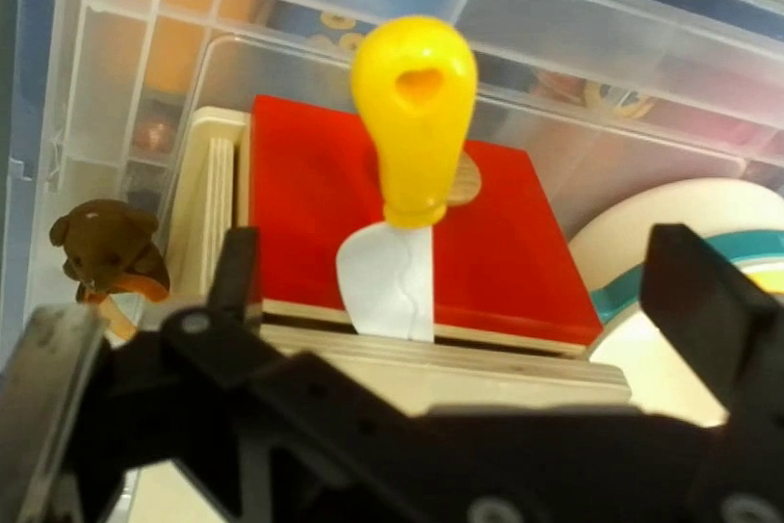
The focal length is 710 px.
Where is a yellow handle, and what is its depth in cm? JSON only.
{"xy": [413, 66], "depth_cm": 14.5}
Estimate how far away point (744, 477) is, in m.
0.074
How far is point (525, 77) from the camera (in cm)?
28.1
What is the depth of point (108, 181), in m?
0.300
